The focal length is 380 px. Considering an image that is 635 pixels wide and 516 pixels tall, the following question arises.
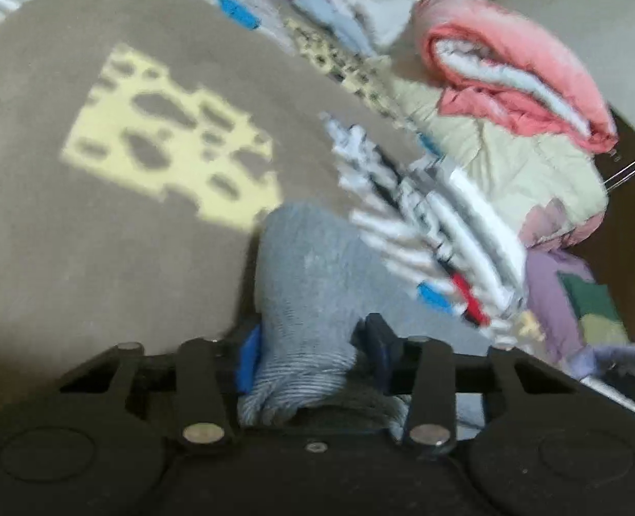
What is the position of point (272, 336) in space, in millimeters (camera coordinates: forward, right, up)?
(139, -16, -29)

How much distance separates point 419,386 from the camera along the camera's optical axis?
0.258 ft

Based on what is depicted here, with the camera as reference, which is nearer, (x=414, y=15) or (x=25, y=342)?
(x=25, y=342)

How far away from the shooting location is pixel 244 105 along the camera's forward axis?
0.30 m

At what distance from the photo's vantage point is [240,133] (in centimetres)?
27.2

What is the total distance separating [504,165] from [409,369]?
733mm

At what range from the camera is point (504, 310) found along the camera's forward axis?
468 millimetres

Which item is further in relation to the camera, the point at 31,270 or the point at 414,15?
the point at 414,15

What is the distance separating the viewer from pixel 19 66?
0.14 metres

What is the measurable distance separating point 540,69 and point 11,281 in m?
0.99

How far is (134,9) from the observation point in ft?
0.85

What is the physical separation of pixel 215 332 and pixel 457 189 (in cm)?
42.8

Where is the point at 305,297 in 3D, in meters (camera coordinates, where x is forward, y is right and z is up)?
(0.153, -0.005, -0.016)

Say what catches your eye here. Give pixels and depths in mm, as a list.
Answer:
- folded grey knitted garment [311,282]: 160 mm
- brown cartoon-print blanket [59,221]: 131 mm

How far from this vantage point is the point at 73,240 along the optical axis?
134 mm

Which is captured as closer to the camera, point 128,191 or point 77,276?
point 77,276

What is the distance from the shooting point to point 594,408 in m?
0.06

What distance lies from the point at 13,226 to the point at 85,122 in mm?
82
